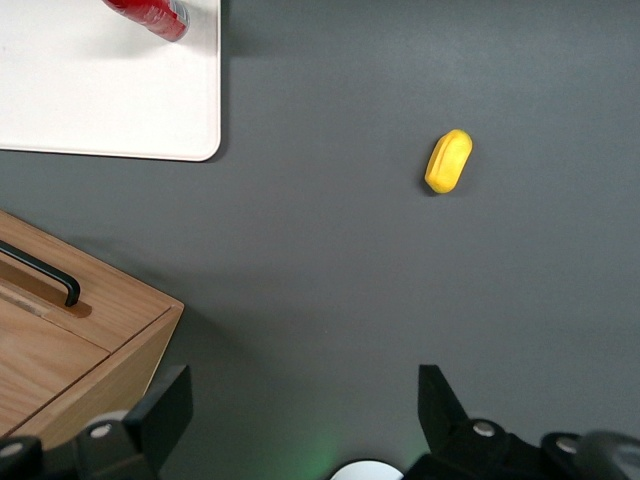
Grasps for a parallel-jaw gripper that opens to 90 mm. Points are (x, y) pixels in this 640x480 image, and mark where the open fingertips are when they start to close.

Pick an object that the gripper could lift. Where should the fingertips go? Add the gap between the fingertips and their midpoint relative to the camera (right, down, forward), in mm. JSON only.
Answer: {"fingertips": [[424, 153], [465, 168]], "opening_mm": 58, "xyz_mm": [157, -104, 504]}

